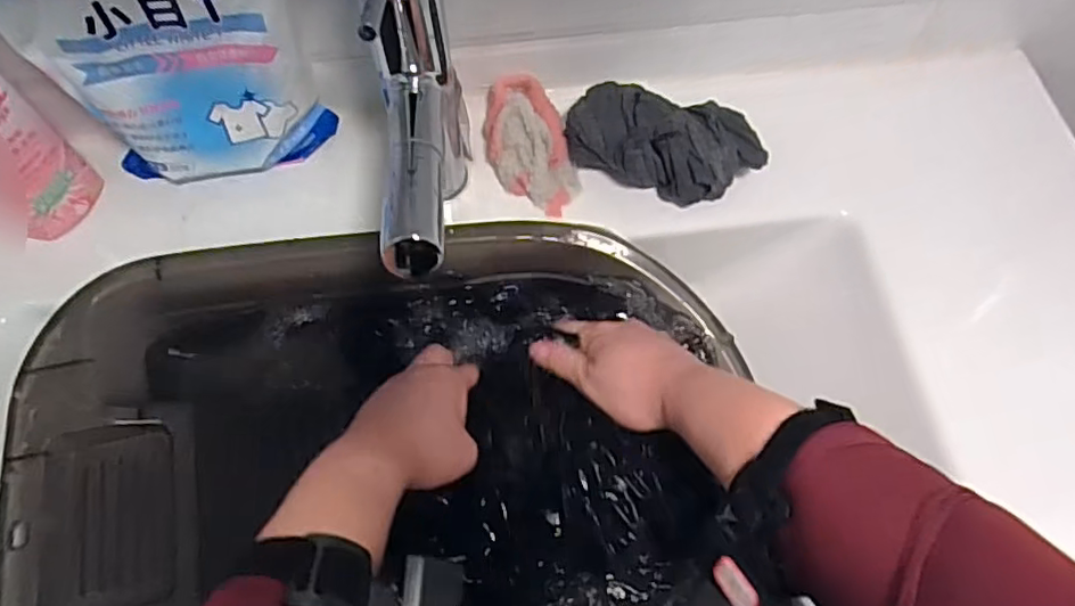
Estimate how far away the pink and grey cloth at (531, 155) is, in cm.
50.7
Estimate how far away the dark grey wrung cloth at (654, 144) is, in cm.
49.5
